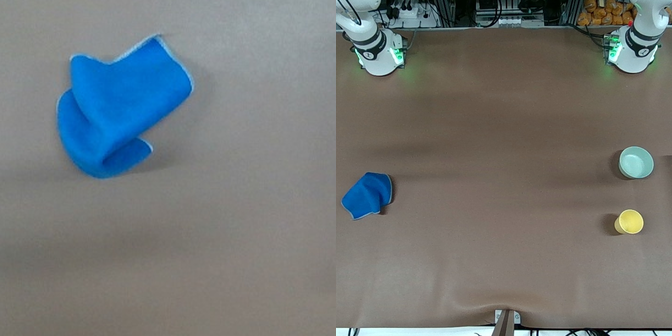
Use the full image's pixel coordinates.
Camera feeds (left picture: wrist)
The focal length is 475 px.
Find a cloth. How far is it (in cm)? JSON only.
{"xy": [115, 119], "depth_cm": 52.1}
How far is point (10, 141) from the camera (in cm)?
60.6
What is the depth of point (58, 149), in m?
0.61
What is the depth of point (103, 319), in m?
0.66
